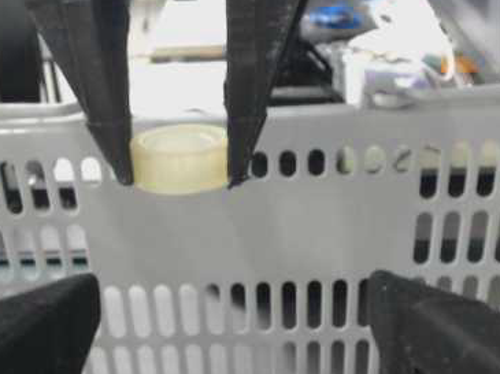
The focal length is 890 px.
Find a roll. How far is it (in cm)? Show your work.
Location: (180, 158)
Endpoints: (133, 158), (225, 158)
Span in the image = 225 - 133 = 92 px
Actual span ≈ 2.9 cm
Distance from the camera = focal length · actual span / span in the image = 890 · 2.9 / 92 = 28.1 cm
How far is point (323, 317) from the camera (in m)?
0.41
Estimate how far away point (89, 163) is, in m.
0.37
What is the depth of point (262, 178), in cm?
37.2
